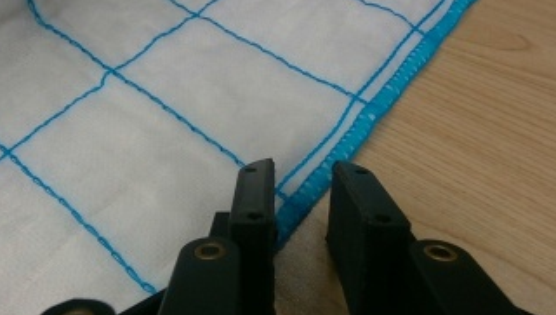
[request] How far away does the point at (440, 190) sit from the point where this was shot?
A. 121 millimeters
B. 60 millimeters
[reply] A
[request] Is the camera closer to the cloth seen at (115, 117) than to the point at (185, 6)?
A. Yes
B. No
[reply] A
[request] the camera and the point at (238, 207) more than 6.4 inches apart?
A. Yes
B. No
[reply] B
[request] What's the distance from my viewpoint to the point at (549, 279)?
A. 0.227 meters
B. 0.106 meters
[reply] B
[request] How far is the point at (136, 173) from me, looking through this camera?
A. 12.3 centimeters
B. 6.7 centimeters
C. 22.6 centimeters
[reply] A
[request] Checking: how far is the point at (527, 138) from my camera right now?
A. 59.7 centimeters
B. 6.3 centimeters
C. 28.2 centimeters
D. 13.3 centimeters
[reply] D
